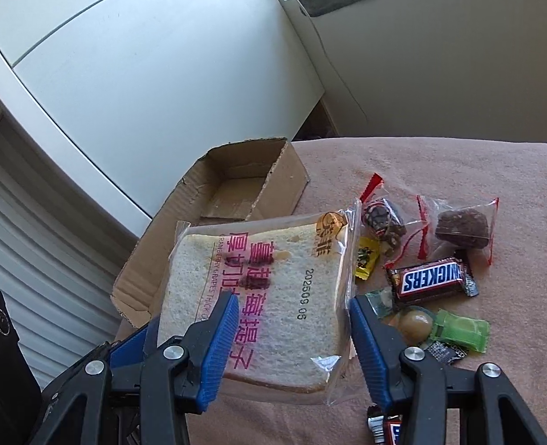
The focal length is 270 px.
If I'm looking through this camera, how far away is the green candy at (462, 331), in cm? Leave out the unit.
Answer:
15.1
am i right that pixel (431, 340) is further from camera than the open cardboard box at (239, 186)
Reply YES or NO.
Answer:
NO
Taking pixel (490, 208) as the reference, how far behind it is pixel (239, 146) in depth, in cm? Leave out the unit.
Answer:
20.5
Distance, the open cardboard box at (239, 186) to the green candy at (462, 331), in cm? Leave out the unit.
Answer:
34.1
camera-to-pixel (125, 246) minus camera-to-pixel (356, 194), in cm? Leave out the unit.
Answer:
22.1
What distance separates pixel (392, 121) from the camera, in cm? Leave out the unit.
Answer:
70.8
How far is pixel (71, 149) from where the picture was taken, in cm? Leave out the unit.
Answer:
29.9
